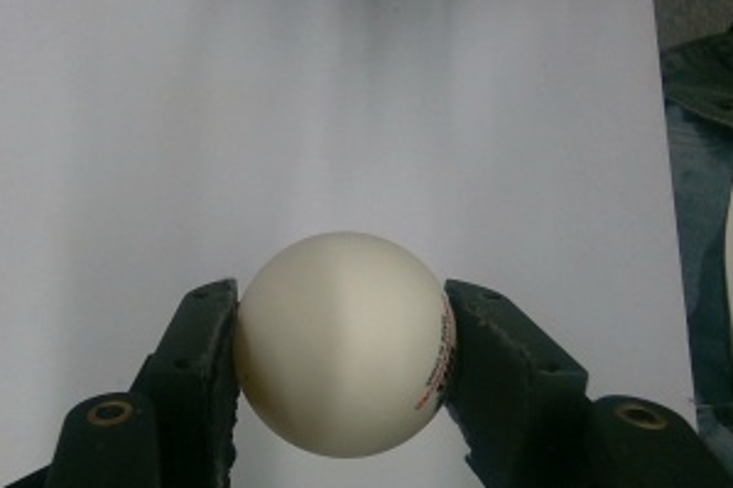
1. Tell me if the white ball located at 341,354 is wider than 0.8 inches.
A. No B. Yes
B. Yes
